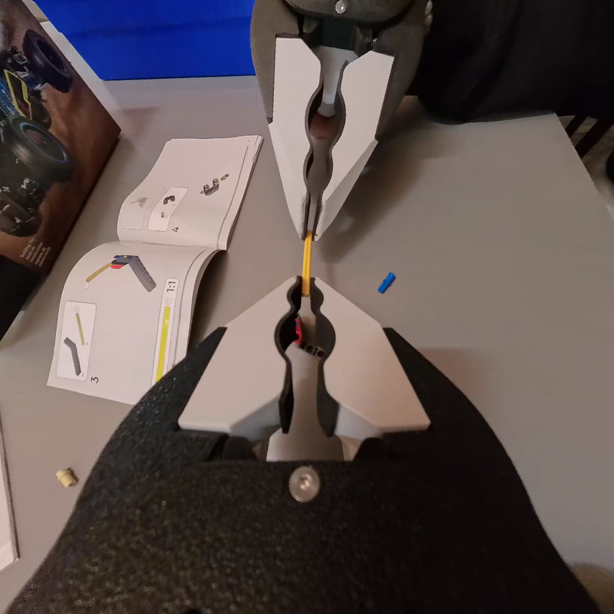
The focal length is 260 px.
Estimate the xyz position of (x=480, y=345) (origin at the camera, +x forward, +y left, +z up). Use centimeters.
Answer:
(16.2, -10.9, -2.4)

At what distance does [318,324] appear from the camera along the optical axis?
0.109 meters

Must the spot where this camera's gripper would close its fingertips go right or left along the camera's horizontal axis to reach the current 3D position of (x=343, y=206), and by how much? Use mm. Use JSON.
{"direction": "right", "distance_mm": 31}

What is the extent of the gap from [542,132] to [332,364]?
0.967ft

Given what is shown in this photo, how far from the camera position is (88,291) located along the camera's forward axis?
18.7 cm

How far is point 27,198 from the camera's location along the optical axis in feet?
0.686

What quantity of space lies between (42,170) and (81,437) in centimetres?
22.0

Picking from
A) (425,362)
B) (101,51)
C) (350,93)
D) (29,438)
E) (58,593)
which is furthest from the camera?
(101,51)

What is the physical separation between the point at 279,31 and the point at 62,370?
10.03 inches

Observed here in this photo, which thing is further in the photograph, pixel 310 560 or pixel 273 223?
pixel 273 223

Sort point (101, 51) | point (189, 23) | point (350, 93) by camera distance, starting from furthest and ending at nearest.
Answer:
point (101, 51) > point (189, 23) > point (350, 93)

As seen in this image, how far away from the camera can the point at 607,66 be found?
20.6cm

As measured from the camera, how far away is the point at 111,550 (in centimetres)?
4.2

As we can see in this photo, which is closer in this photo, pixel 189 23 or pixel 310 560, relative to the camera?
pixel 310 560

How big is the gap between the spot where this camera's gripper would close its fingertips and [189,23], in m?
0.333

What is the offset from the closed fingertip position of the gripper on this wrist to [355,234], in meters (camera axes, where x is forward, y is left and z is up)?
(0.054, -0.039, 0.044)

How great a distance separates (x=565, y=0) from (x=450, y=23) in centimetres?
7.6

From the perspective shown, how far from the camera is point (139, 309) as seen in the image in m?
0.179

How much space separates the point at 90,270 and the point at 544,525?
0.317 meters

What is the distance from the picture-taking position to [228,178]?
0.806 feet

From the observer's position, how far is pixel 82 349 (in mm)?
184

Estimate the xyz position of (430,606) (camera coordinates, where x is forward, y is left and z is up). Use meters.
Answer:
(0.037, -0.018, -0.043)

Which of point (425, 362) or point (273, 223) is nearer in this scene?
point (425, 362)

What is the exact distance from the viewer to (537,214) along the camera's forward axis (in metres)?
0.193

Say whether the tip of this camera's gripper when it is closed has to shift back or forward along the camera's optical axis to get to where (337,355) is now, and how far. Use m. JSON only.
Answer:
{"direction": "back", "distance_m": 0.068}

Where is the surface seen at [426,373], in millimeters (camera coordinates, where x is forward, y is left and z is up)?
(79, -37, -20)

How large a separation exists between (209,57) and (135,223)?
0.764 ft
